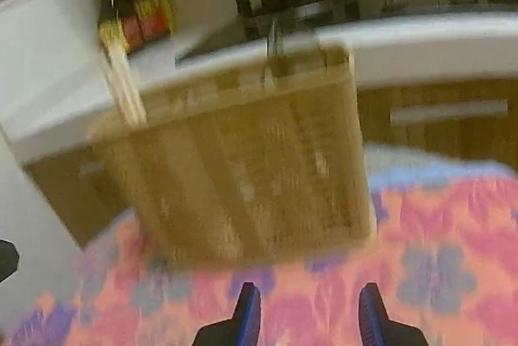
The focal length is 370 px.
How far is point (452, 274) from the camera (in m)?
0.250
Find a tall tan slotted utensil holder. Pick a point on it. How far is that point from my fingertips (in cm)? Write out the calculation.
Where the fingertips would meet: at (315, 309), depth ≈ 12.9 cm
Tall tan slotted utensil holder: at (241, 167), depth ≈ 23.5 cm
Ahead = object depth - fingertip depth = 23.5 - 12.9 = 10.6 cm
Right of the fingertips ≈ -4.6 cm
Down from the fingertips ≈ -6.2 cm
Total distance = sqrt(ahead^2 + right^2 + down^2) = sqrt(10.6^2 + (-4.6)^2 + (-6.2)^2) = 13.1 cm
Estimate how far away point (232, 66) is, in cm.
26.3
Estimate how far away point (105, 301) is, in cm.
29.8
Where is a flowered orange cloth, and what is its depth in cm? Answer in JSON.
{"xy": [512, 287], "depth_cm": 22.8}
